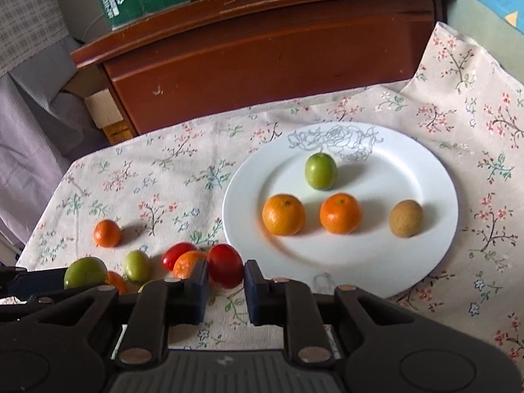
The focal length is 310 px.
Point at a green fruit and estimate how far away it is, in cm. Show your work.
Pixel: (320, 166)
Endpoints: (318, 189), (323, 153)
Apparent size = sqrt((323 - 318)^2 + (189 - 153)^2) = 36 px
Physical size ≈ 3.1 cm
Distance = focal length * physical size / apparent size = 310 * 3.1 / 36 = 26.7 cm
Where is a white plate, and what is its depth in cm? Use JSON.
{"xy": [383, 168], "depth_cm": 25.8}
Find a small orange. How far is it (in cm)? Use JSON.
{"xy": [340, 212], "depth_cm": 21.3}
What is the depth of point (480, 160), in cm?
21.7
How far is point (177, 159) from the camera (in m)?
0.377
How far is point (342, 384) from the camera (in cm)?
4.7
